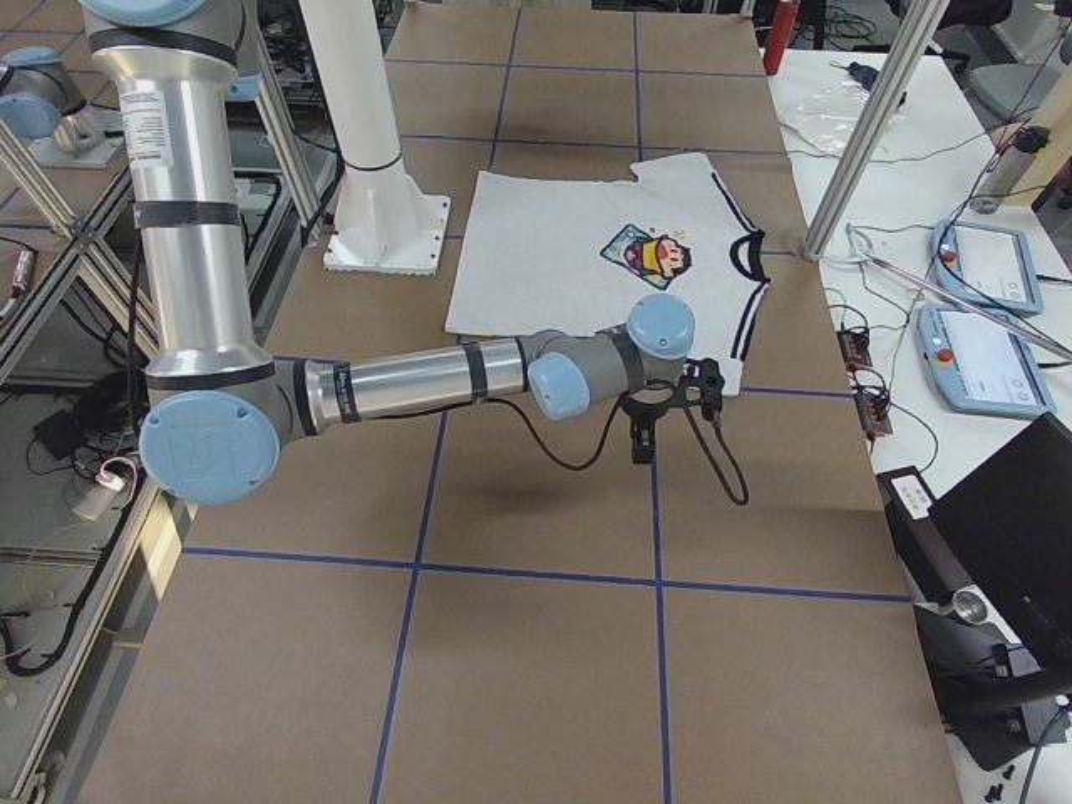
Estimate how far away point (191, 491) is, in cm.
58.6
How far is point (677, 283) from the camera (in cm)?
139.5
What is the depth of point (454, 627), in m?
0.967
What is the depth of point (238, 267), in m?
0.598
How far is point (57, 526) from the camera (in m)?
1.838
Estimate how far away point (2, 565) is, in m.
1.774
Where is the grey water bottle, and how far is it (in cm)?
(1014, 146), 160.4 cm
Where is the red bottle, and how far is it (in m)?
(781, 27), 1.996 m
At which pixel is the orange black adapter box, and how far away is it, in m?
(853, 344), 1.383 m
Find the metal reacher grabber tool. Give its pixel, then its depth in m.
(860, 245), 1.620 m
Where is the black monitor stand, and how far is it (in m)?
(995, 695), 0.885 m
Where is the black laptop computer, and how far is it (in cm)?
(1004, 528), 88.0 cm
